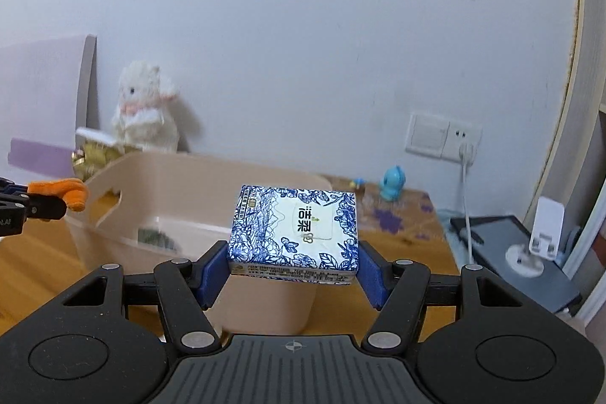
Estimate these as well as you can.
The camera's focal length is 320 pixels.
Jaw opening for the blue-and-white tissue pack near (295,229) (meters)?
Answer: 0.054
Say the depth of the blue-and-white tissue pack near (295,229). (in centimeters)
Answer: 13.4
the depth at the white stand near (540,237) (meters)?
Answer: 0.430
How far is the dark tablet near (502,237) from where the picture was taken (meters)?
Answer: 0.569
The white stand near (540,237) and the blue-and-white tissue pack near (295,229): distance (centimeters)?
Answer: 54.1
